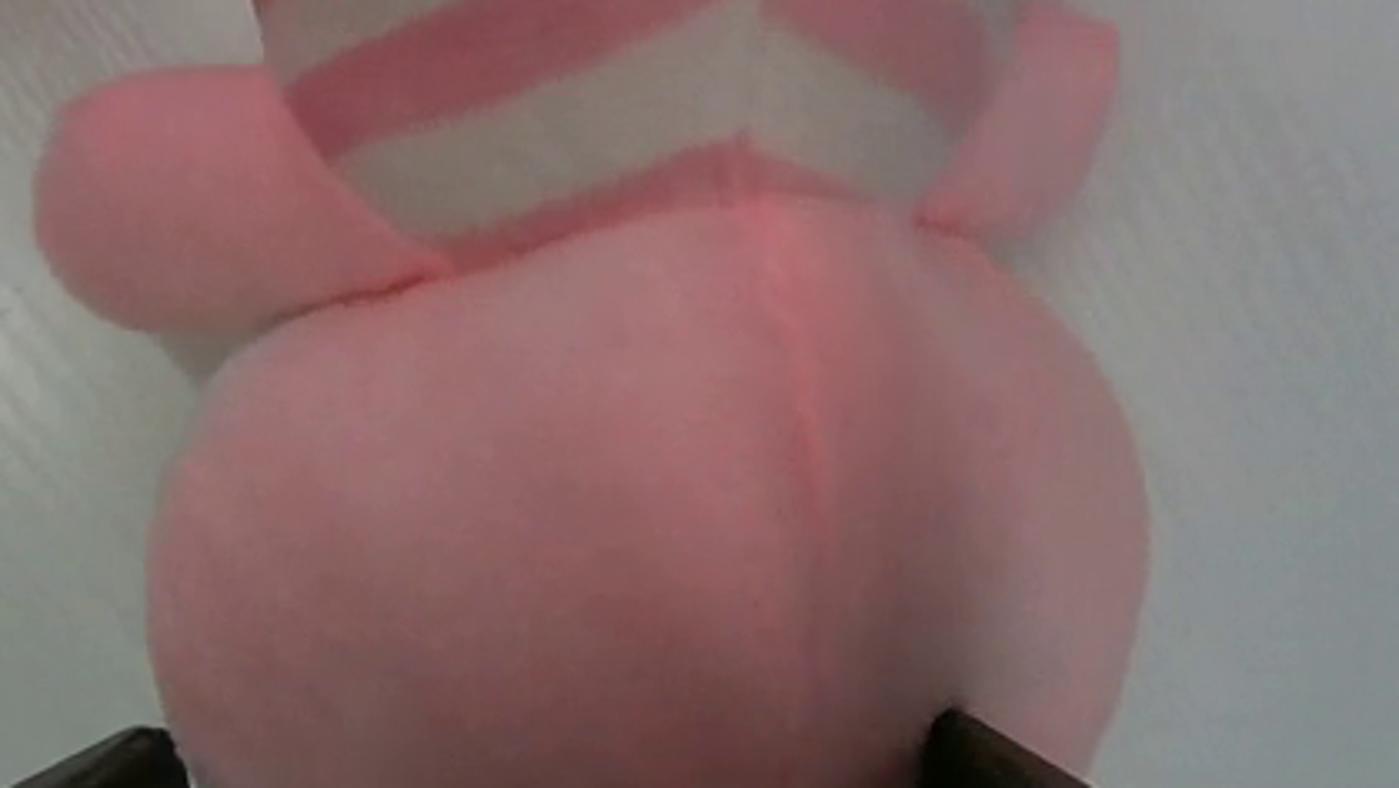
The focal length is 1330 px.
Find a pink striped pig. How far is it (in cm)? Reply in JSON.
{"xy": [646, 462], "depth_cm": 11.5}
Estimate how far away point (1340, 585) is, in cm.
19.5
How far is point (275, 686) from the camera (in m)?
0.13
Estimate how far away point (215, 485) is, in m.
0.13
